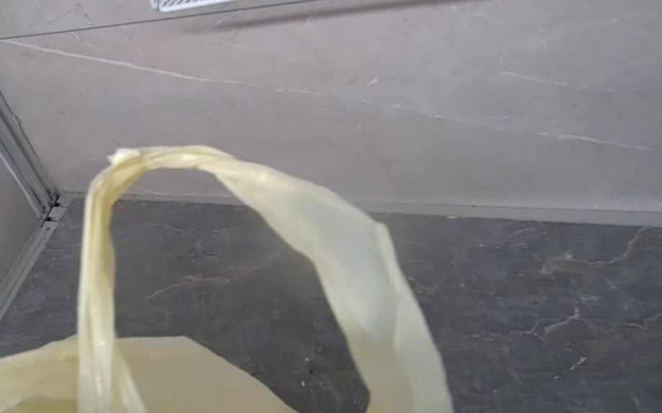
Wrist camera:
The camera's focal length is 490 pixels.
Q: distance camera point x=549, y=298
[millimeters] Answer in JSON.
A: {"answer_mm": 521}
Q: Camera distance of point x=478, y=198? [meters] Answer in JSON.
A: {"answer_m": 0.608}
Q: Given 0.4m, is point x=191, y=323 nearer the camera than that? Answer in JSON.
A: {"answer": false}
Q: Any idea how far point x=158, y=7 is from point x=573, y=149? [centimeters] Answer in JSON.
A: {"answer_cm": 41.7}
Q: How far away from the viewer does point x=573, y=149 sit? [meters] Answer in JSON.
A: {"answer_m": 0.568}
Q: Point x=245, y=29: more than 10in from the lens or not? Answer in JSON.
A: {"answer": true}
